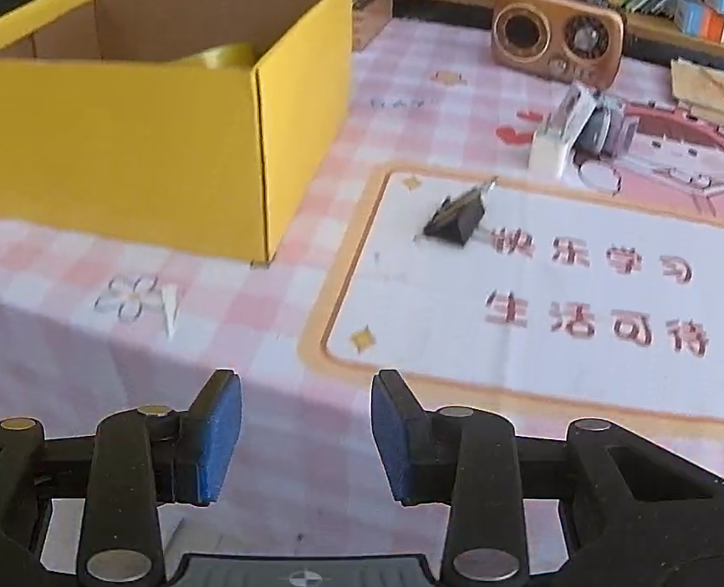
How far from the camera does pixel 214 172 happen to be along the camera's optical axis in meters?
0.317

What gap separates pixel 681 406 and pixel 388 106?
0.352 metres

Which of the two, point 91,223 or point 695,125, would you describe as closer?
point 91,223

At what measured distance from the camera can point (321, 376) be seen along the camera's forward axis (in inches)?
11.65

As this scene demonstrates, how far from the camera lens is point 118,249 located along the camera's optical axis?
0.357 m

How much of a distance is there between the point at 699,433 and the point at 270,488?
0.233 m

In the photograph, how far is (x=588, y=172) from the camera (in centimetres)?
45.4

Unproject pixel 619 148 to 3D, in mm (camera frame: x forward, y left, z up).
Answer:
(460, -207, 111)

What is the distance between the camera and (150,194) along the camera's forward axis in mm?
336

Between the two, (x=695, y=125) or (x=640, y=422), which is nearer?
(x=640, y=422)

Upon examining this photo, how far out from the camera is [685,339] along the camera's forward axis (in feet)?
1.058

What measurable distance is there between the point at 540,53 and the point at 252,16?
0.965 feet

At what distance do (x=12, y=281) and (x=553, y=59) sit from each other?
0.523 metres

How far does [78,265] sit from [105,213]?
0.118ft

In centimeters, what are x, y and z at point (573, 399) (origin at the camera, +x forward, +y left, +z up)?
(29.1, -10.3, -5.3)

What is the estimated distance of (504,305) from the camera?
338mm

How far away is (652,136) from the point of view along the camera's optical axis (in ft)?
1.688

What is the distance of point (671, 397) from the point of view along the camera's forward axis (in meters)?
0.291

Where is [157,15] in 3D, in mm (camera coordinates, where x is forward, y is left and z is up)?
(473, 171, 236)

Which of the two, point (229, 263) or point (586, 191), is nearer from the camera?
point (229, 263)

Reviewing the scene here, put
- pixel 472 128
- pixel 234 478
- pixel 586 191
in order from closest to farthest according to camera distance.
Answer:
1. pixel 234 478
2. pixel 586 191
3. pixel 472 128

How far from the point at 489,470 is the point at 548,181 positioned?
1.291 ft

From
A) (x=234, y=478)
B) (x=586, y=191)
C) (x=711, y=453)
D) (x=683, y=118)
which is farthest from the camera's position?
(x=683, y=118)
